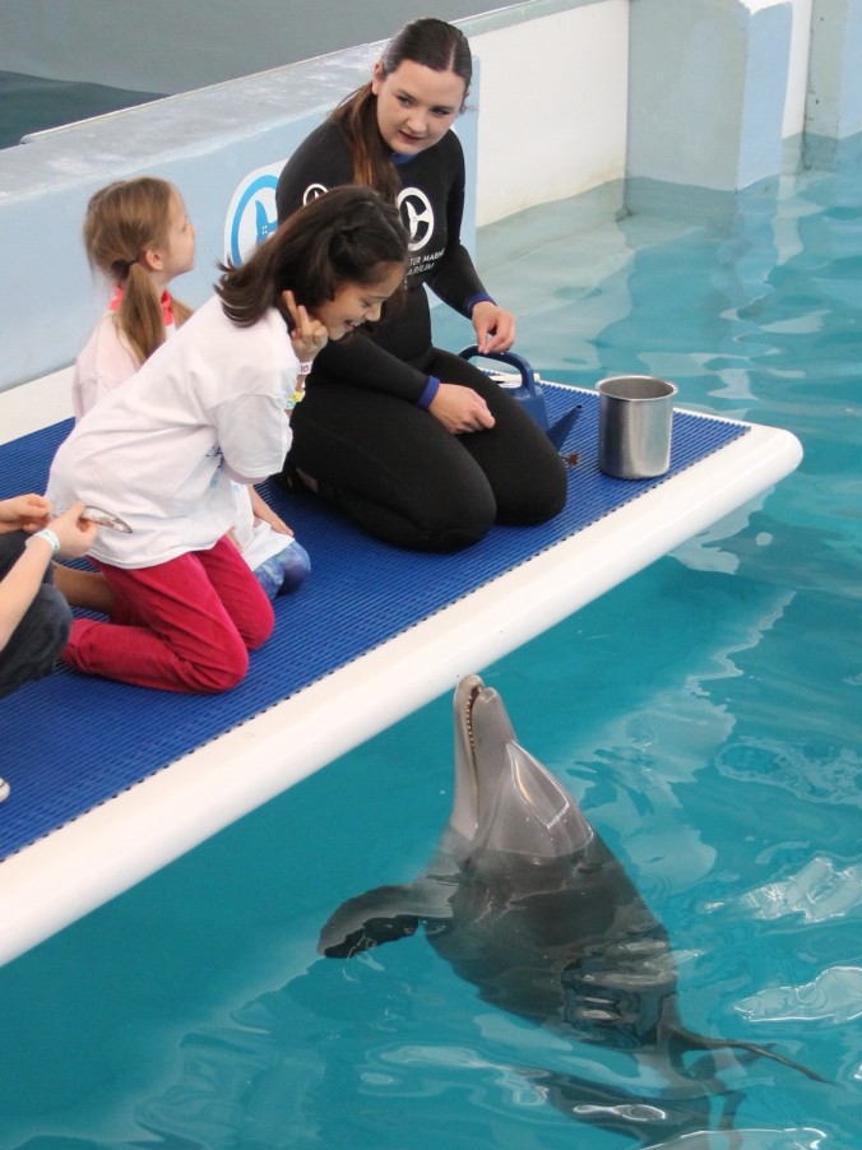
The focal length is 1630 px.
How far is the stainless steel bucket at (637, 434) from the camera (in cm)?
401.2
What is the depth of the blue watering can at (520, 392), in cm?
410.9
